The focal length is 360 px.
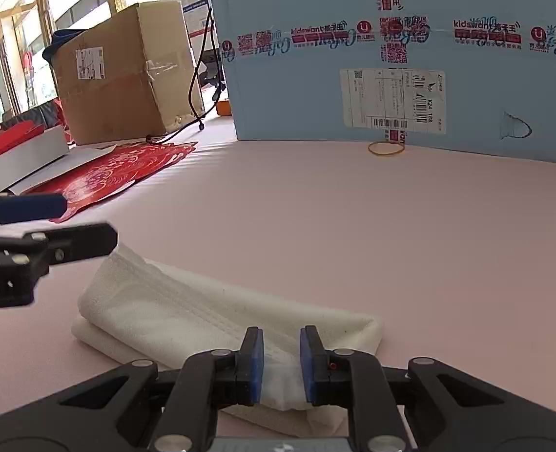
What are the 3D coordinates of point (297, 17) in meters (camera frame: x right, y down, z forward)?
(0.023, -0.261, 0.403)

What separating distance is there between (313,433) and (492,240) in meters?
0.187

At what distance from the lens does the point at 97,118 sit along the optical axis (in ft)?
2.544

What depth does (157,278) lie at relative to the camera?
0.174 metres

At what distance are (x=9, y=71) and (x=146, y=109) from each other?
167.13 inches

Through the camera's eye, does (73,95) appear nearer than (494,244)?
No

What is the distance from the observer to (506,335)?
154mm

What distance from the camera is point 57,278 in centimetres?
27.8

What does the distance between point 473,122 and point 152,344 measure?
0.384 m

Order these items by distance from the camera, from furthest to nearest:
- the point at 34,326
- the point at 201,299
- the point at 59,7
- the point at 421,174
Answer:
the point at 59,7 → the point at 421,174 → the point at 34,326 → the point at 201,299

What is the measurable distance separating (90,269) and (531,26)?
48.8cm

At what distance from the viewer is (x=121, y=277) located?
0.172m

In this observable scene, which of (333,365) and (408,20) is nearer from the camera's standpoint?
(333,365)

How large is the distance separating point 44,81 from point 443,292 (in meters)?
4.429

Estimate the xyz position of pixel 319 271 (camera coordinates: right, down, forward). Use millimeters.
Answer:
(26, 29, 232)

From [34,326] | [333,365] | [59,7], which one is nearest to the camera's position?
[333,365]

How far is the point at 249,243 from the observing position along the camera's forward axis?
0.907 feet

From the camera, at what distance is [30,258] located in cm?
12.2

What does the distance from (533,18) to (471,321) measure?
324mm

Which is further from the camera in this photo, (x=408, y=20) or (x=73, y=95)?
(x=73, y=95)

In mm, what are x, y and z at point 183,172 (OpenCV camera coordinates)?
(-122, -71, 460)

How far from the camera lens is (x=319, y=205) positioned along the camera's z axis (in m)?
0.311

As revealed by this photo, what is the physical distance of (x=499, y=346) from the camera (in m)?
0.150
